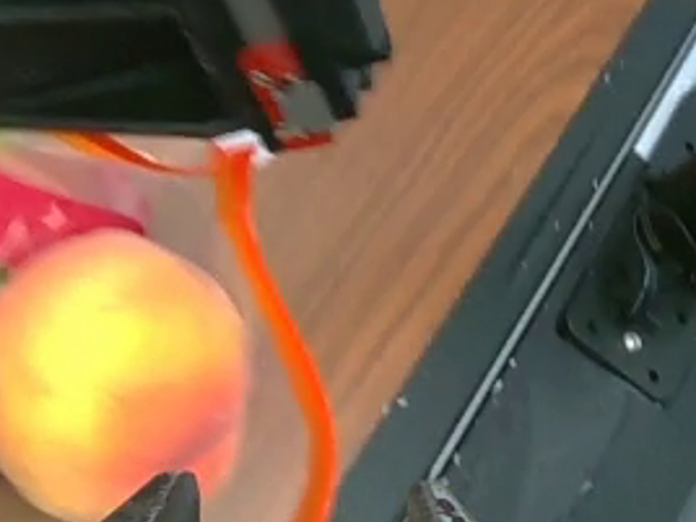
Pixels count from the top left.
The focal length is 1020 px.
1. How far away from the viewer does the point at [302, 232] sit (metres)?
Maybe 0.478 metres.
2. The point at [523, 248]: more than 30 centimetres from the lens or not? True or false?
true
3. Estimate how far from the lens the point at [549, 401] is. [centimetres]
That's 48.7 centimetres.
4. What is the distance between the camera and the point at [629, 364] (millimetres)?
Maybe 504 millimetres.
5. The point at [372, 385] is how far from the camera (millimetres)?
About 461 millimetres from the camera.
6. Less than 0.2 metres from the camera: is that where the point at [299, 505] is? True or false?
false
